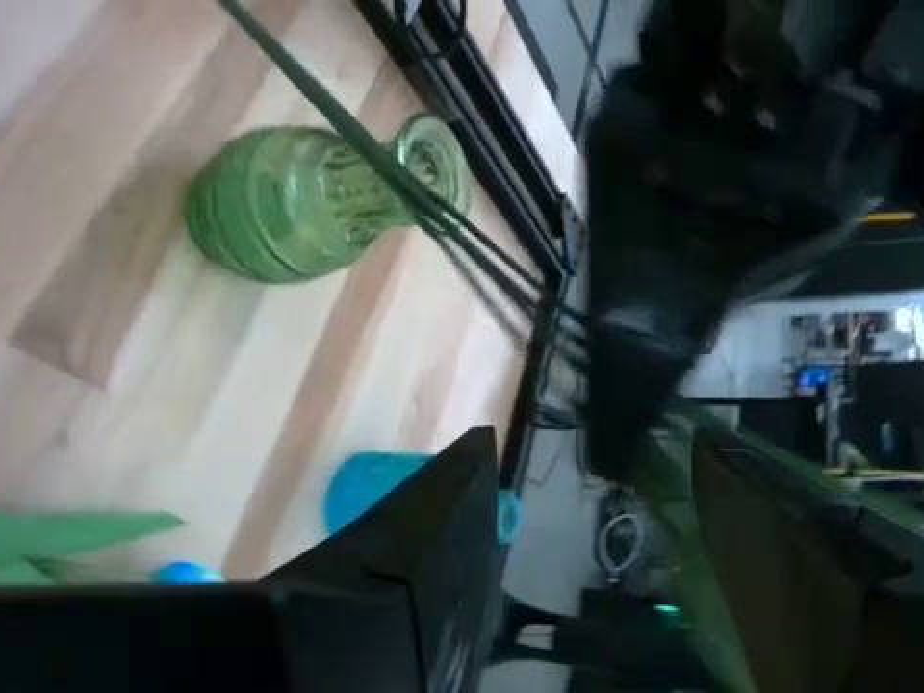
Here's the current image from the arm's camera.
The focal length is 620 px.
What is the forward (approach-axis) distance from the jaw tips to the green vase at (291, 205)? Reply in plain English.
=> Measured along the approach axis, the fingertips are short of the green vase at (291, 205) by 0.174 m.
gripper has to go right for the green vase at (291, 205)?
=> No
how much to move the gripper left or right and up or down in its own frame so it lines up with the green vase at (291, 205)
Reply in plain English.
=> To line the gripper up with the green vase at (291, 205) in its own frame, it should move 0.117 m to the left and 0.021 m up.
